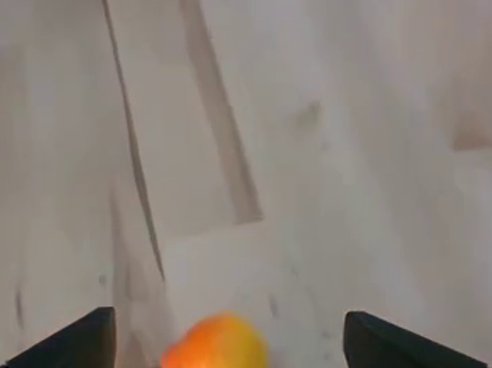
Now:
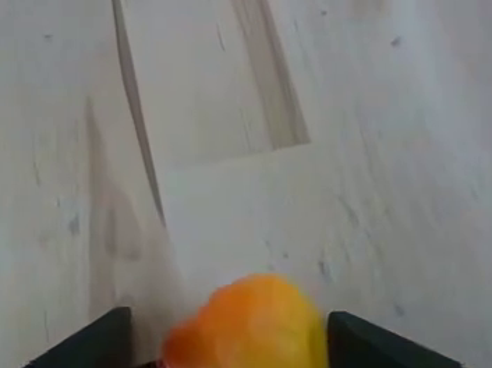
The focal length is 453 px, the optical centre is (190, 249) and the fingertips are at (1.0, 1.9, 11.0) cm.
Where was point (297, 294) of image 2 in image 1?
[249, 326]
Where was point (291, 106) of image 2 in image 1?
[251, 192]
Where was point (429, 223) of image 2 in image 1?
[347, 279]
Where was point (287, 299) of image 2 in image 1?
[242, 329]
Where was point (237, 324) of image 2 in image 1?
[205, 344]
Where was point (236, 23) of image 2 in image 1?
[212, 132]
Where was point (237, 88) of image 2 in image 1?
[214, 179]
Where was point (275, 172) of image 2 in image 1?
[240, 241]
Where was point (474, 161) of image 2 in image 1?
[378, 235]
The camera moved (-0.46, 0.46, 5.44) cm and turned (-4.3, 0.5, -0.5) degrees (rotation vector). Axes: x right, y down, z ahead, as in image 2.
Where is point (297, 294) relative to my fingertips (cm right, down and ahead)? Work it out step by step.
Same point in image 1: (249, 326)
Lens distortion: small
Corrected for the turn = (249, 326) rotated by (4.3, -0.5, 0.5) degrees = (244, 292)
Shift in x = 244 - 297 = -53 px
Pixels from centre = 244 - 190 = 54 px
Depth = (focal length * move right - pixels from centre * move ahead) / shift = (453 * (-0.46) - 54 * 5.44) / (-53) = (-208.38 - 293.76) / (-53) = -502.14 / (-53) = 9.5 cm
Right of the camera = (x - centre x) * depth / focal length = (297 - 190) * 9.5 / 453 = 2.2 cm
Down from the camera = (y - centre y) * depth / focal length = (294 - 249) * 9.5 / 453 = 0.9 cm
Offset = (right, down, depth) - fingertips = (2.2, 0.9, 9.5) - (1.0, 1.9, 11.0) = (1.2, -1.0, -1.5) cm
Between the fingers? maybe
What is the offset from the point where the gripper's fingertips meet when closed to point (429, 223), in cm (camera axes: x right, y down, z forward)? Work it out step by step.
Same point in image 1: (347, 279)
Lens distortion: small
Corrected for the turn = (347, 279) rotated by (4.3, -0.5, 0.5) degrees = (342, 246)
Shift in x = 342 - 429 = -87 px
Pixels from centre = 342 - 190 = 152 px
Depth = (focal length * move right - pixels from centre * move ahead) / shift = (453 * (-0.46) - 152 * 5.44) / (-87) = (-208.38 - 826.88) / (-87) = -1035.26 / (-87) = 11.9 cm
Right of the camera = (x - centre x) * depth / focal length = (429 - 190) * 11.9 / 453 = 6.3 cm
Down from the camera = (y - centre y) * depth / focal length = (223 - 249) * 11.9 / 453 = -0.7 cm
Offset = (right, down, depth) - fingertips = (6.3, -0.7, 11.9) - (1.0, 1.9, 11.0) = (5.3, -2.6, 0.9) cm
Between the fingers? no
